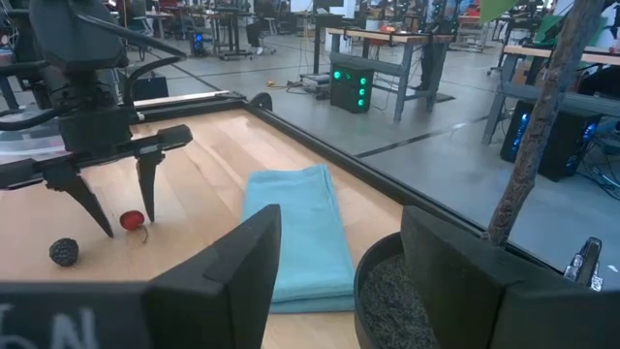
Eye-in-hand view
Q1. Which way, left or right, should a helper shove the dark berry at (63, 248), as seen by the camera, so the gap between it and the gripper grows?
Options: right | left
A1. left

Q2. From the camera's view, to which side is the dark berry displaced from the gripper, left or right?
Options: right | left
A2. left

